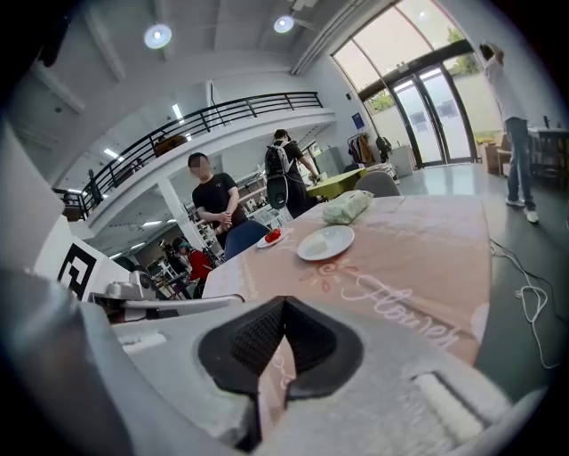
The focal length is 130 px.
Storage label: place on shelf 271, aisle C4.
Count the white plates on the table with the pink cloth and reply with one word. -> Two
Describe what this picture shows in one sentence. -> A gripper faces a table with a pink cloth, two white plates and a pale green bag, in a large white room with a railed upper level and several people in the background.
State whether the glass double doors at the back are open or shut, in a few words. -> They are shut.
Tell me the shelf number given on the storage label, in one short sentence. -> The shelf number is 271.
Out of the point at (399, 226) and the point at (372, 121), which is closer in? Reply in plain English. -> It's the point at (399, 226).
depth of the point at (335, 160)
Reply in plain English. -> The camera is 14 feet from the point at (335, 160).
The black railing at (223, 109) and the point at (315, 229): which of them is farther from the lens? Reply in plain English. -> The more distant is the black railing at (223, 109).
